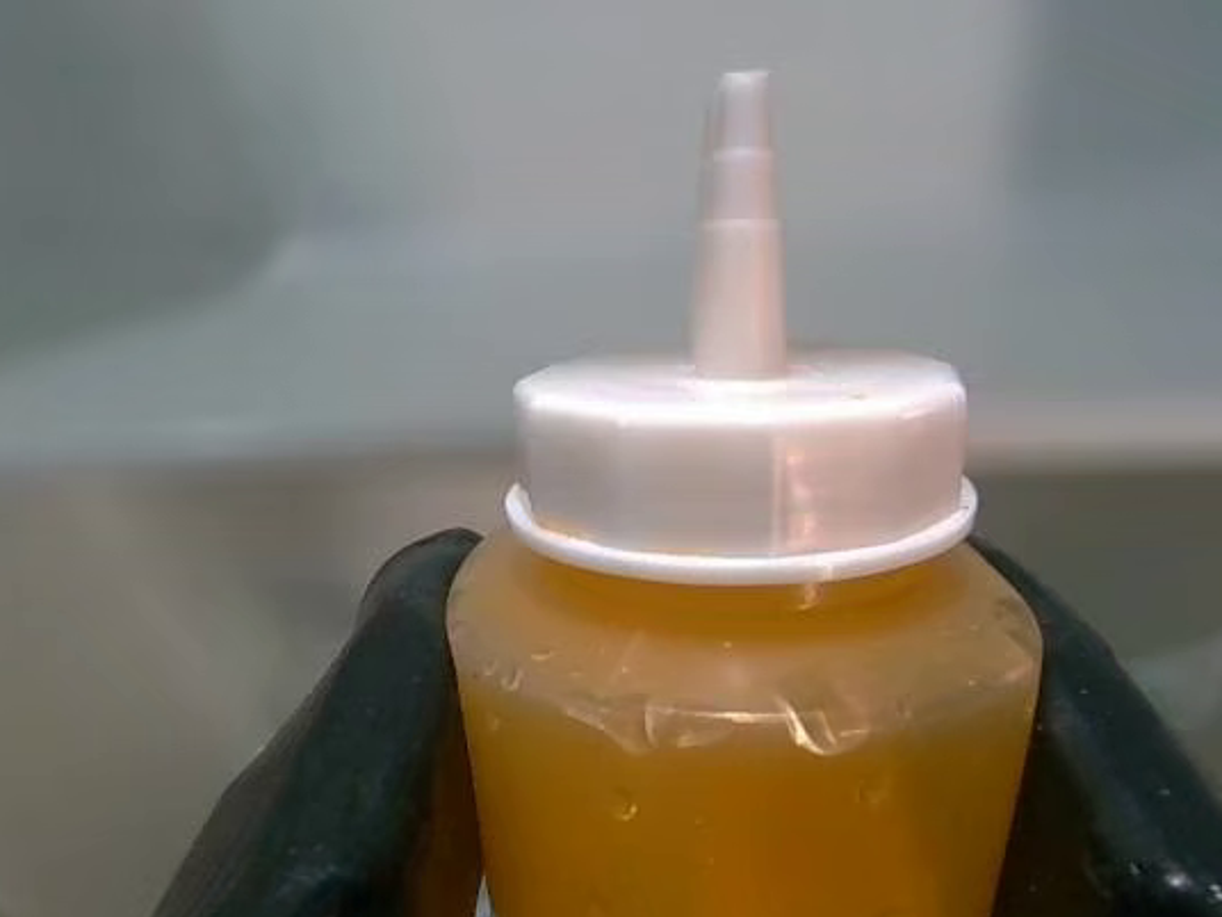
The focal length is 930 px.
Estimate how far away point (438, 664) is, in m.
0.066
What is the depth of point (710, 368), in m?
0.067
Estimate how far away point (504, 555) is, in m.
0.069
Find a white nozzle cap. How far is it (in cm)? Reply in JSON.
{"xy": [735, 466], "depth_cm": 5.8}
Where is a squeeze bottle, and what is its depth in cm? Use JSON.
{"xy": [748, 671], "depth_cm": 5.8}
